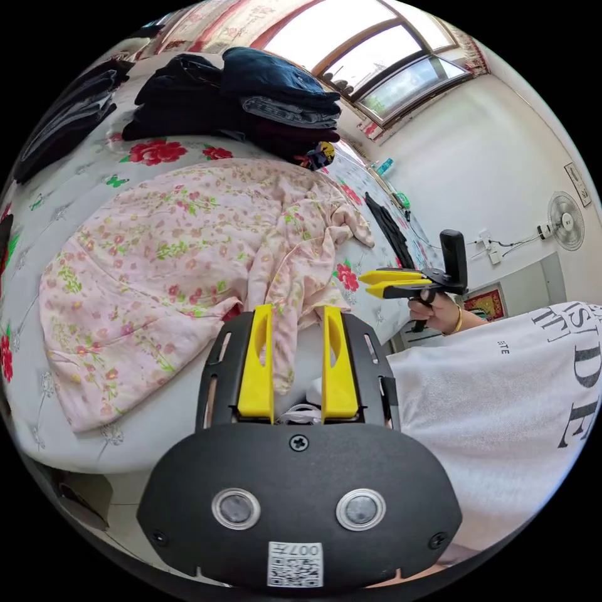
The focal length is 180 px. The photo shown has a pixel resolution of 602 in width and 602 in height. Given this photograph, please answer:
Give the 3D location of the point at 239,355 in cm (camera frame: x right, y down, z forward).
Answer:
(-3.1, 2.4, 8.1)

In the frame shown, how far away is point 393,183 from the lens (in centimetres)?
153.2

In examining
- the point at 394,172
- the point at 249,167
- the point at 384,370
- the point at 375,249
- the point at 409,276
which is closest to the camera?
the point at 384,370

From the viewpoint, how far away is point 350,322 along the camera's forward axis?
0.104 meters

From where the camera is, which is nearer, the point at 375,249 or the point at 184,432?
the point at 184,432

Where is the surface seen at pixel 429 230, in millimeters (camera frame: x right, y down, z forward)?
(1248, -761, 1397)

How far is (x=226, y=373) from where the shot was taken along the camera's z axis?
0.238 ft

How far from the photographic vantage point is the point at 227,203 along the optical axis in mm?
265

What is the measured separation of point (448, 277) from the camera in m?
0.240

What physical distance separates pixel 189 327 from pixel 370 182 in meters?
1.446

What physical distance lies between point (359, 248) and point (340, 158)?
0.881 m

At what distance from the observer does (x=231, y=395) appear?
6.4 cm

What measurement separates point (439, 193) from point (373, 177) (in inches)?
28.15

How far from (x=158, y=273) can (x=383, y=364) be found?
25.2 centimetres

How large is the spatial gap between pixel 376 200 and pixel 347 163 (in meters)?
0.318

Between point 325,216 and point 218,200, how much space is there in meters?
0.252

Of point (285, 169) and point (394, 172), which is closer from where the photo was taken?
point (285, 169)

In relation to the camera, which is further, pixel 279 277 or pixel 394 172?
pixel 394 172

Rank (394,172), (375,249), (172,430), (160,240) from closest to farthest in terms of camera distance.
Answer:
(172,430)
(160,240)
(375,249)
(394,172)

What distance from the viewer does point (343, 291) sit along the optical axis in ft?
1.224

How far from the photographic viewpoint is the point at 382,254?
59.1 centimetres

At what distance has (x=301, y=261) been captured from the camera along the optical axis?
1.000 ft

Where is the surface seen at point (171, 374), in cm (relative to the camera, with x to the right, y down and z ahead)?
(-14.1, 7.2, 14.9)
